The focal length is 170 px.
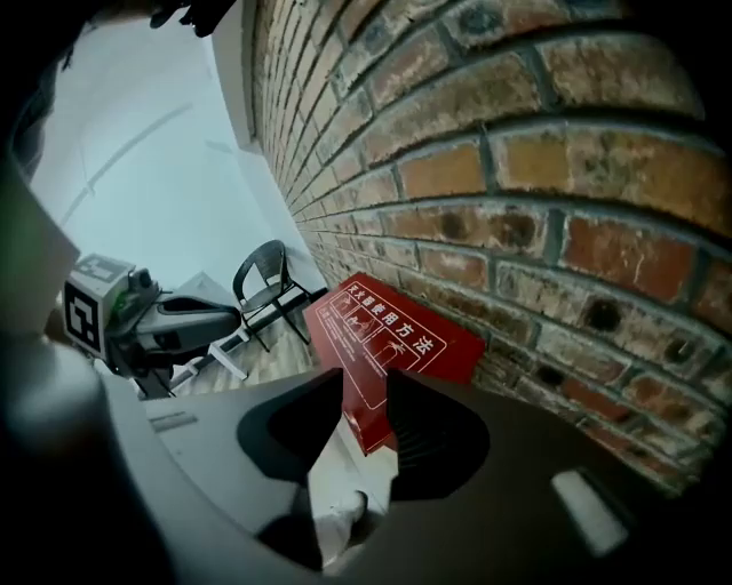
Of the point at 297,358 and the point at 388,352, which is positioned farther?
the point at 297,358

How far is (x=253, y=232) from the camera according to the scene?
46.35 inches

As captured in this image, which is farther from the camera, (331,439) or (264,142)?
(264,142)

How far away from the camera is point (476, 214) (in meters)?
0.147

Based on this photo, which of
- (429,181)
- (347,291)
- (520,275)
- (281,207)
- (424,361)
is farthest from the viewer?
(281,207)

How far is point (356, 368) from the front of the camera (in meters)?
0.230

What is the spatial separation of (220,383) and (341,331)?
58.69 inches

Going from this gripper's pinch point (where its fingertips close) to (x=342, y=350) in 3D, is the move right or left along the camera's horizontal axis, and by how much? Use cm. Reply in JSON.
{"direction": "left", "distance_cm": 3.3}

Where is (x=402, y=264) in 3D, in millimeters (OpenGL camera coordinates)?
(65, 40, -316)

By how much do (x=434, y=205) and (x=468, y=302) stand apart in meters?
0.137

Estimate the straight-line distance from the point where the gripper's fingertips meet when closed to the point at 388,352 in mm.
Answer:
136

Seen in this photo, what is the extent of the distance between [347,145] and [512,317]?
1.159 feet

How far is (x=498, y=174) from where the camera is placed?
0.108 m

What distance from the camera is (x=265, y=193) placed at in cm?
109.8

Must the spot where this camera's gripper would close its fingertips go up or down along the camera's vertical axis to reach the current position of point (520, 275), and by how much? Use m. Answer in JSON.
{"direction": "up", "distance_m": 0.063}

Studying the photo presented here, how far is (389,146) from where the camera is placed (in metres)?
0.183

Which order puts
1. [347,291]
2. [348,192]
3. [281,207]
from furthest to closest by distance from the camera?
[281,207] → [347,291] → [348,192]

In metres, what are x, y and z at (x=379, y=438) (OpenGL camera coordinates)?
(0.013, -0.169, -0.155)

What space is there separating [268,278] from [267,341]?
1.748ft

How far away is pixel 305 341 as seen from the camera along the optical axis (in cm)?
111.1

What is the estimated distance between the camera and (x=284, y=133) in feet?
1.443

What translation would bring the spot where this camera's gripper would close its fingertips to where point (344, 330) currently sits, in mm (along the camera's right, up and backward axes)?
(-34, -29, -200)

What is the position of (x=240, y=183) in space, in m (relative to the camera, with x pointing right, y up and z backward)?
(-0.950, 0.773, -1.013)

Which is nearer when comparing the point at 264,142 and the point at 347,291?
the point at 347,291

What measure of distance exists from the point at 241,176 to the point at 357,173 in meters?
1.333

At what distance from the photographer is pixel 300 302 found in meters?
1.603

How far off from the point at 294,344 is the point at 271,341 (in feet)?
0.935
